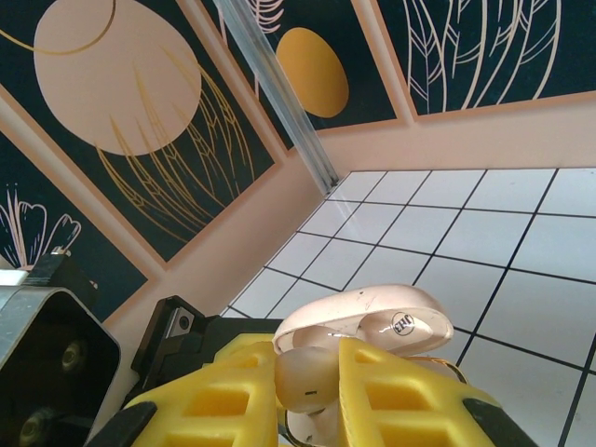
The camera sees the spot at pixel 497,133 at a depth of 0.549 meters.
Along the camera's viewing axis, the spot at pixel 142,153 is 0.626 meters out.
From the lens, the spot at pixel 211,151 is about 0.706 meters away.
In this photo, of the spot at pixel 194,116 and the spot at pixel 523,134, the one closer to the camera is the spot at pixel 523,134.
